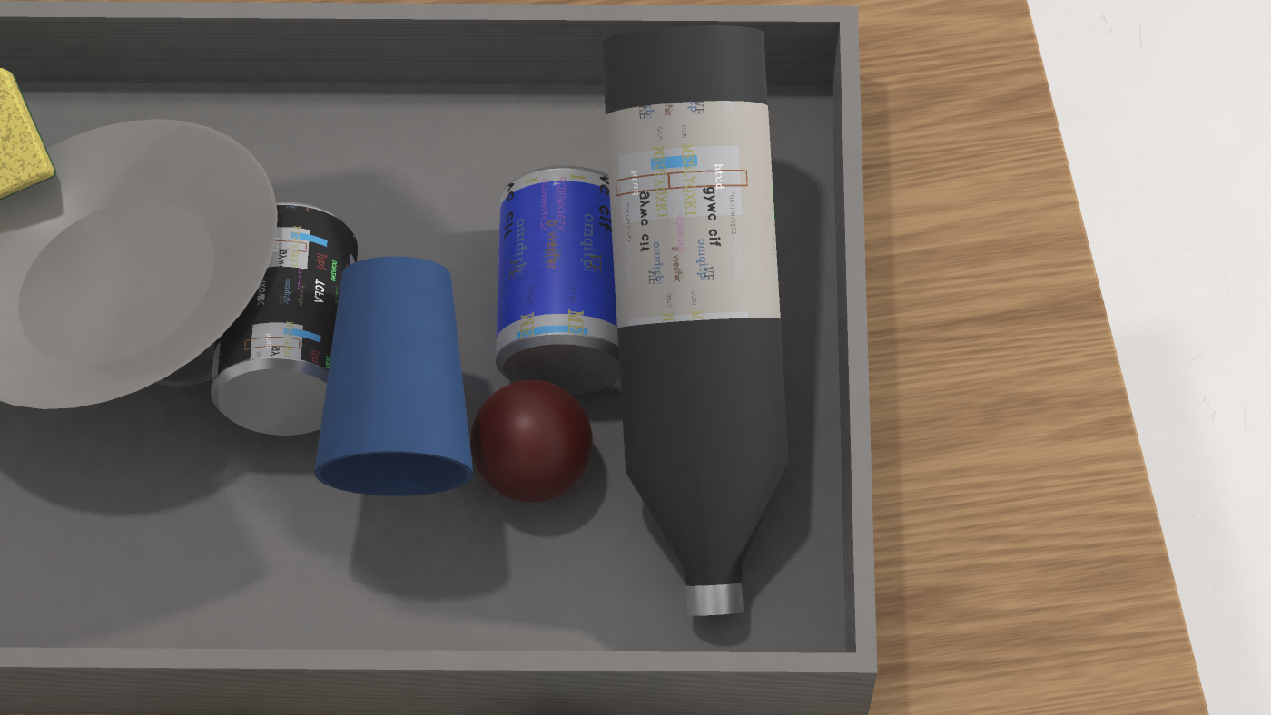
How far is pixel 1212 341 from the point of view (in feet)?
8.143

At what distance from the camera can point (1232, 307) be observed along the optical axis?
8.188 ft

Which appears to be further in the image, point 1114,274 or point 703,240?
point 1114,274

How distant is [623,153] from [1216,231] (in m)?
1.068

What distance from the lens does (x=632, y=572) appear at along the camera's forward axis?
1.624 metres

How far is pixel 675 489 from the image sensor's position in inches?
61.72

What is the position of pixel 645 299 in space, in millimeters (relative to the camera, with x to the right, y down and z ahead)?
(5, -30, 1572)

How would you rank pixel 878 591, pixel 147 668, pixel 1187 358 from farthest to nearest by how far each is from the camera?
pixel 1187 358
pixel 878 591
pixel 147 668

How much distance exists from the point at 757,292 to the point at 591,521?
0.165m

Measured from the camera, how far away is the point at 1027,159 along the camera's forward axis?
173.8 centimetres

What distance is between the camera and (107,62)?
1.736 meters

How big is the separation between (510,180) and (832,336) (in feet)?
0.687

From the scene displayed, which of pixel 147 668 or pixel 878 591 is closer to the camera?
pixel 147 668

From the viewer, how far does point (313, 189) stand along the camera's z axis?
172.6 centimetres

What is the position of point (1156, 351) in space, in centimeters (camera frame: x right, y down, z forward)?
(43.3, -0.5, 247.8)

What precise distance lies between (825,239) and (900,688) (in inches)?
10.71

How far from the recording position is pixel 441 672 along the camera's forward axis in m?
1.529
